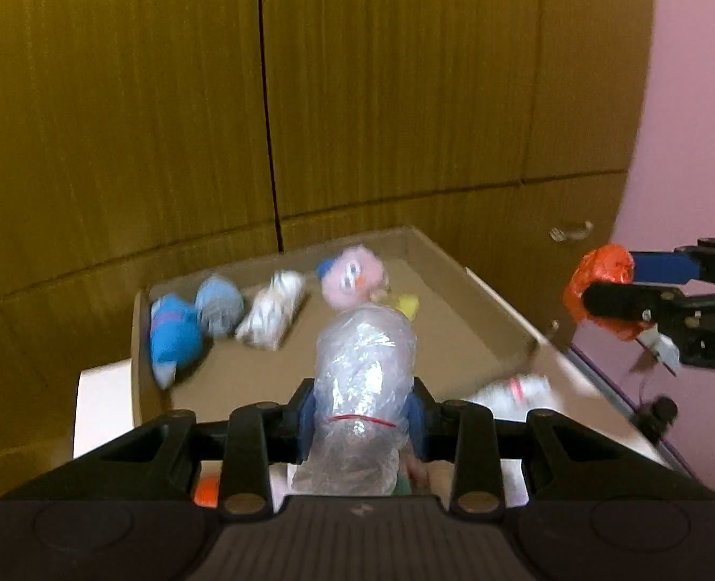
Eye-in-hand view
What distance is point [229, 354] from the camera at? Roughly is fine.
Point [229, 354] sits about 35 centimeters away.
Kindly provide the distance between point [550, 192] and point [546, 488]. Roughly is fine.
About 54 centimeters apart.
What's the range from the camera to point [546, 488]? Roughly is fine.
Looks like 6 centimeters.
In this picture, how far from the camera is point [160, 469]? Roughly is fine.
It's 7 centimeters away.
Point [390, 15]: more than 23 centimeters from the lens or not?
yes
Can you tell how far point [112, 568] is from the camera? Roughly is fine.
It's about 4 centimeters away.
